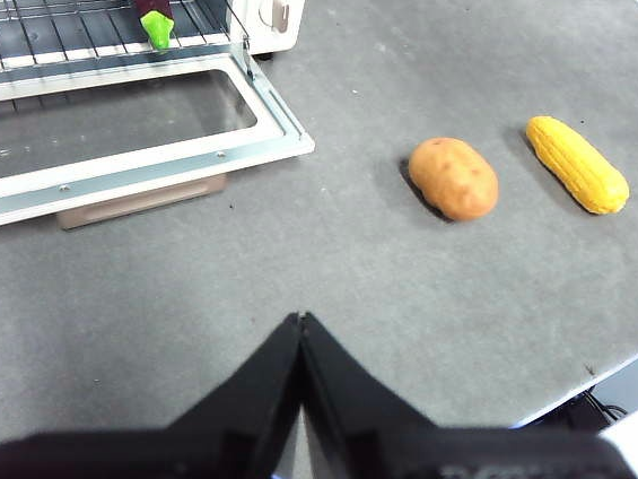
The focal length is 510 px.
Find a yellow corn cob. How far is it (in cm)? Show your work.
Pixel: (601, 189)
Edge pixels: (531, 119), (620, 208)
Size in pixels = sqrt((620 - 531)**2 + (208 - 119)**2) = 126 px
Physical size ~ 13.4 cm
Distance from the camera = focal length * physical size / size in pixels = 510 * 13.4 / 126 = 54.2 cm
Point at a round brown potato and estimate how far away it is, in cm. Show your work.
Pixel: (455, 180)
Edge pixels: (420, 144), (488, 212)
Size in pixels = sqrt((488 - 420)**2 + (212 - 144)**2) = 96 px
Physical size ~ 8.9 cm
Distance from the camera = focal length * physical size / size in pixels = 510 * 8.9 / 96 = 47.3 cm
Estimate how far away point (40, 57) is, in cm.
45.2
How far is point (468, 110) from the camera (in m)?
0.605
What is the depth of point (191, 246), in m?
0.422
